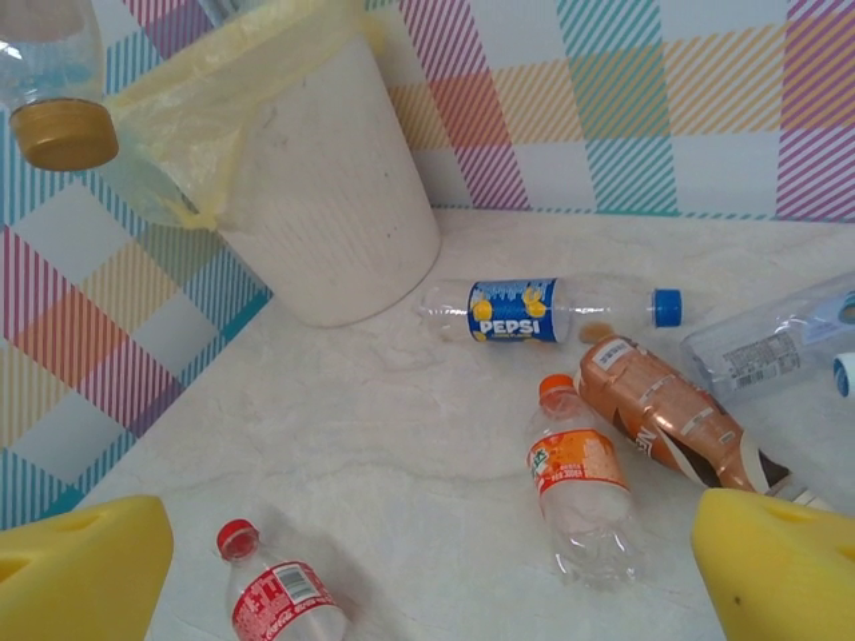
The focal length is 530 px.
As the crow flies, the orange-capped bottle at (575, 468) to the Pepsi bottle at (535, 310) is 152 mm.
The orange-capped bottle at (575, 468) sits 326 mm from the camera.
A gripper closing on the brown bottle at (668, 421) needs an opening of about 53 mm.
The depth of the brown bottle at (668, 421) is 326 mm.
